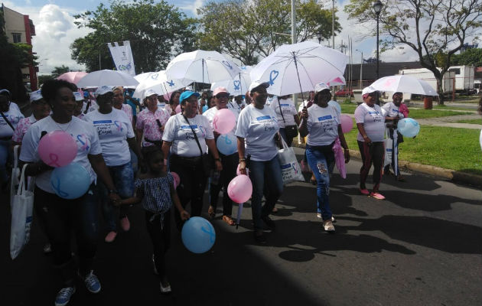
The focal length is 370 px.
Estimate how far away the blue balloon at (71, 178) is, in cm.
286.9
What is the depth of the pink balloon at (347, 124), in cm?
656.2
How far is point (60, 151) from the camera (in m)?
2.779
